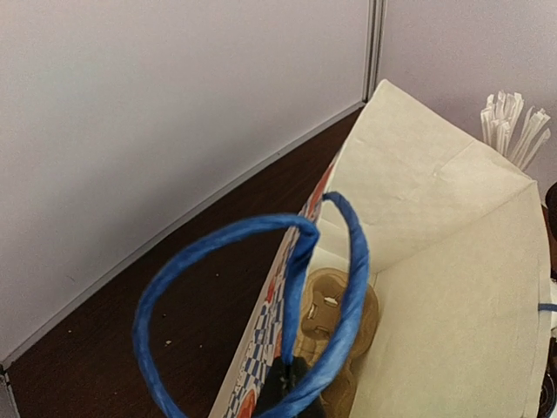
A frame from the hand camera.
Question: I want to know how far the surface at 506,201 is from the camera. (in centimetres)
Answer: 22.9 centimetres

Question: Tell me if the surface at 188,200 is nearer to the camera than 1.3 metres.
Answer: yes

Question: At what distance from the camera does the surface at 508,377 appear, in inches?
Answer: 6.0 inches

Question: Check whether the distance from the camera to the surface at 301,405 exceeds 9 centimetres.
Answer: no

